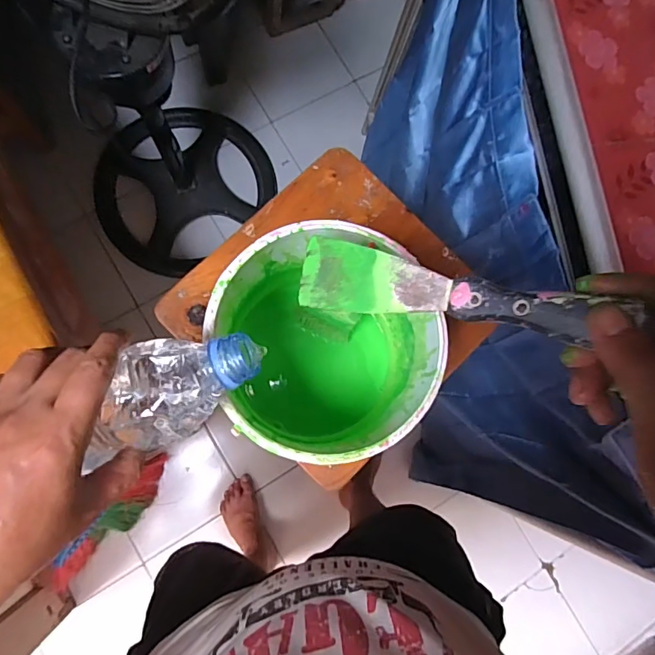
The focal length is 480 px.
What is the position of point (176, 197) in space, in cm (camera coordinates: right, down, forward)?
(-42.3, -36.3, 134.7)

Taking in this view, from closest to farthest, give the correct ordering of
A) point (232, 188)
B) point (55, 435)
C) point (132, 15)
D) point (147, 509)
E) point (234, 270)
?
point (55, 435) → point (234, 270) → point (132, 15) → point (147, 509) → point (232, 188)

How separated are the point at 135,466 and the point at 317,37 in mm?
1708

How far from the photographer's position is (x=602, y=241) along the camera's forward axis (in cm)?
57.5

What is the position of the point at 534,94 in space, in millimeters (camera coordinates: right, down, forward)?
(283, -318, 658)

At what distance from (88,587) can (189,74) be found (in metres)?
1.449

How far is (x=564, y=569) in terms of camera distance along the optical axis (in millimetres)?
1365

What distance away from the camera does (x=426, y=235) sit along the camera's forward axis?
0.576m

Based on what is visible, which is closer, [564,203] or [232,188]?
[564,203]

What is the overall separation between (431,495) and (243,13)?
158.4 cm

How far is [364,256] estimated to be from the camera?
0.313m

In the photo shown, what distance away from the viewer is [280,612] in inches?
13.63

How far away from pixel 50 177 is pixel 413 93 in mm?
985

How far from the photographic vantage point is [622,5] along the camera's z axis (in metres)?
0.654

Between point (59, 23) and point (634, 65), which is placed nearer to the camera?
point (634, 65)

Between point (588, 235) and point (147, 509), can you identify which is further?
point (147, 509)

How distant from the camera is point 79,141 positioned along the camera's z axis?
4.374 ft

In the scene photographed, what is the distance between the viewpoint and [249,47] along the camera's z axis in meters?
1.599

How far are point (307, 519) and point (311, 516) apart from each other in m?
0.013

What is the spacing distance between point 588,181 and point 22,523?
2.110 feet

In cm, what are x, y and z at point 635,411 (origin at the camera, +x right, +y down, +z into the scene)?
(14.2, 3.9, 22.1)

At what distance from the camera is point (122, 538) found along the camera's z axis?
125.6 cm

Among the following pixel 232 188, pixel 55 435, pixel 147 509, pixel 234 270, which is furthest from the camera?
pixel 232 188
